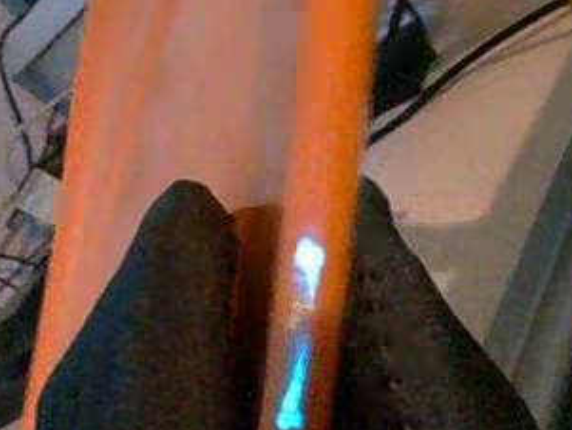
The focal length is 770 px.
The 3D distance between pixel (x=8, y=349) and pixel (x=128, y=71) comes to 15.9 inches.
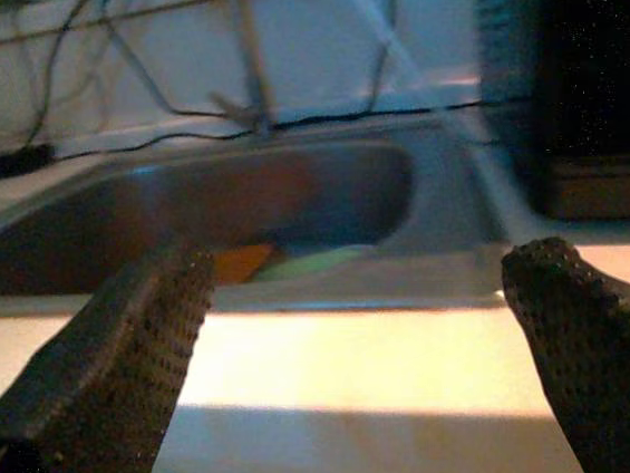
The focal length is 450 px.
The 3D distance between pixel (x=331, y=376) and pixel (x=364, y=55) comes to 20.2 inches.
